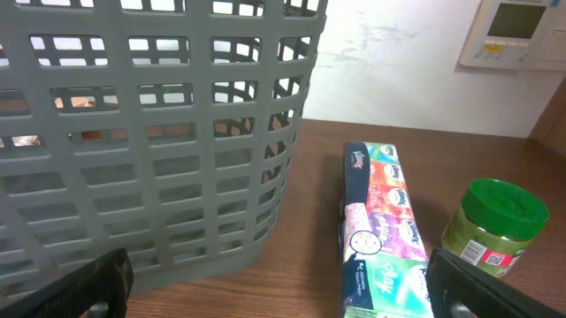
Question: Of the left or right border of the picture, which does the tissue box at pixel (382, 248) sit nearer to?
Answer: Right

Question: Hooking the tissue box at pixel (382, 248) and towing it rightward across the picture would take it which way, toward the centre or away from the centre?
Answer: Away from the centre

